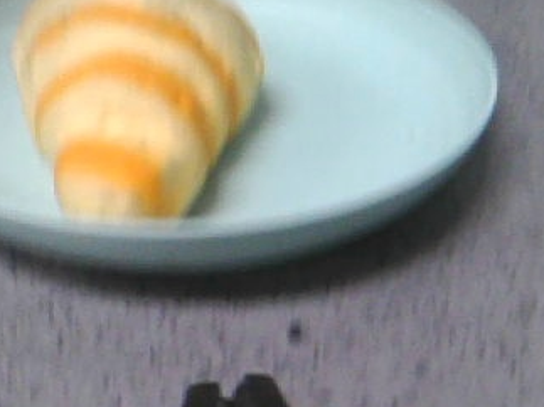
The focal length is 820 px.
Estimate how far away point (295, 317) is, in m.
0.211
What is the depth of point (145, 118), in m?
0.226
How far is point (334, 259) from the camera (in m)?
0.231
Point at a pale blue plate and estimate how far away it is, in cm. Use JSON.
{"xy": [379, 84], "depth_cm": 30.9}
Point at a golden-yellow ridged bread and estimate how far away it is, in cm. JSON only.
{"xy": [137, 63], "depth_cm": 23.6}
